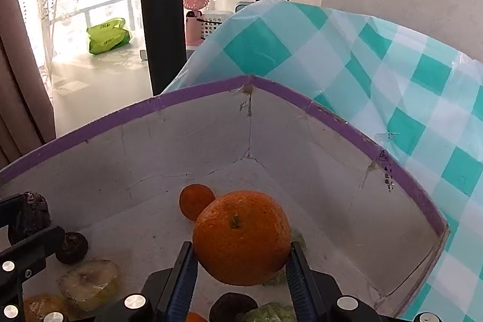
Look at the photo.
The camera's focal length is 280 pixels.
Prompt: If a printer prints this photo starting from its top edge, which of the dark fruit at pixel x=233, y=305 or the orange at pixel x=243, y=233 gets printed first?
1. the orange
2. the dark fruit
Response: 1

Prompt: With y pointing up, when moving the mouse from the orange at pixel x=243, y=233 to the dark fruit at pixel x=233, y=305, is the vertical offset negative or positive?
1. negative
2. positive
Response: 1

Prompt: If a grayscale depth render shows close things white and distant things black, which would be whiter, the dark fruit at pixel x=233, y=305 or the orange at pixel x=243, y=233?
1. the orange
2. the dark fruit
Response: 1

